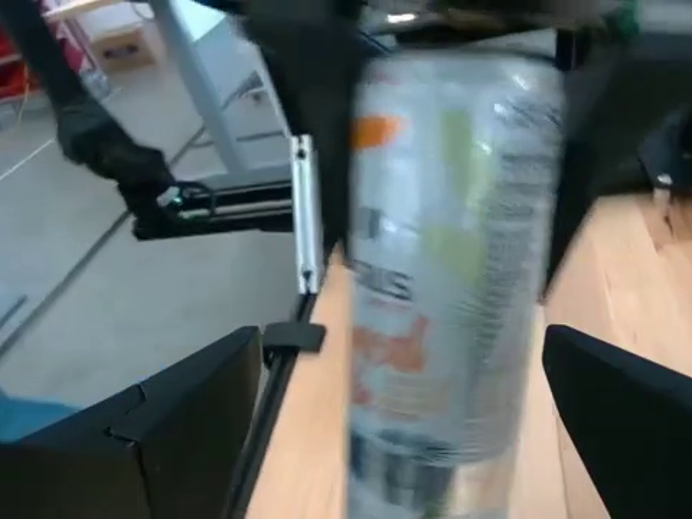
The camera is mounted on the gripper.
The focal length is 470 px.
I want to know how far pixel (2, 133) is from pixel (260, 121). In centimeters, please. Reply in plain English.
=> Measured point to point, pixel (2, 133) and pixel (260, 121) are 264.5 centimeters apart.
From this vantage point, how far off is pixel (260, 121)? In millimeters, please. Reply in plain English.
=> The depth of pixel (260, 121) is 2963 millimeters.
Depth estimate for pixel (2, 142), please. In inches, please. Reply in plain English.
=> The range from the camera to pixel (2, 142) is 158.4 inches.
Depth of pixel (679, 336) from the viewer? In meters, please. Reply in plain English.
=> From the lens, pixel (679, 336) is about 0.307 meters away.
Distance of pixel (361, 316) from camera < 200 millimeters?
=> Yes.
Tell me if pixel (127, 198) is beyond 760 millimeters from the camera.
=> No.
